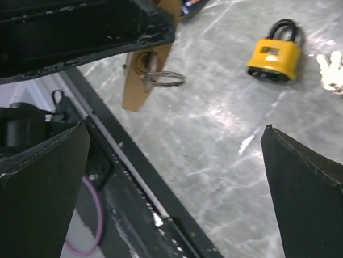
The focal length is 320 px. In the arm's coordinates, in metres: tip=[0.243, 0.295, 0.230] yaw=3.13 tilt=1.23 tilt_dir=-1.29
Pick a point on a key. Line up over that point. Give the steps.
Key: pixel (149, 67)
Where the gripper would land: (319, 155)
Error right in the picture ~ -0.012 m
Error up in the picture ~ 0.034 m
Picture right, in the arm's axes = (cos(yaw), sin(yaw)) = (cos(3.13), sin(3.13)) = (-1.000, 0.012)
Picture up, in the arm's axes = (-sin(yaw), cos(yaw)) = (-0.012, -1.000)
Move = error right * picture right + error up * picture up = -0.012 * (-1.000, 0.012) + 0.034 * (-0.012, -1.000) = (0.012, -0.034) m
Goal = tip + move = (0.243, 0.295) + (0.012, -0.034) = (0.255, 0.261) m
Length of the move = sqrt(0.012**2 + (-0.034)**2) = 0.036 m
Lined up already (within 0.02 m)? 0.036 >= 0.02, so no
